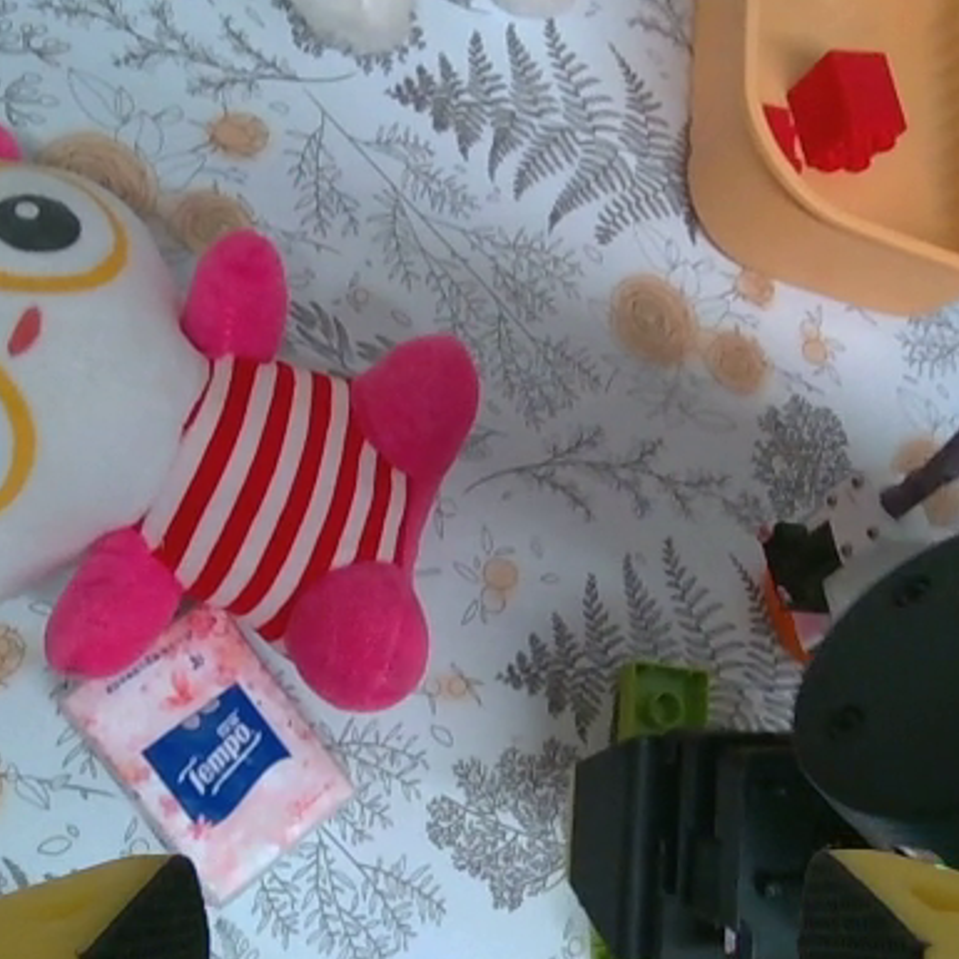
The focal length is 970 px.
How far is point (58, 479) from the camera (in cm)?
23.9
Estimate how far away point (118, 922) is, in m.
0.08
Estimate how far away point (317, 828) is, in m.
0.31
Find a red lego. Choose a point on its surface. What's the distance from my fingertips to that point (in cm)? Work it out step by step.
Where the fingertips would meet: at (502, 897), depth ≈ 9.4 cm
Red lego: at (850, 118), depth ≈ 41.5 cm
Ahead = object depth - fingertip depth = 41.5 - 9.4 = 32.1 cm
Right of the fingertips ≈ 15.6 cm
Down from the fingertips ≈ -21.7 cm
Total distance = sqrt(ahead^2 + right^2 + down^2) = sqrt(32.1^2 + 15.6^2 + (-21.7)^2) = 41.8 cm
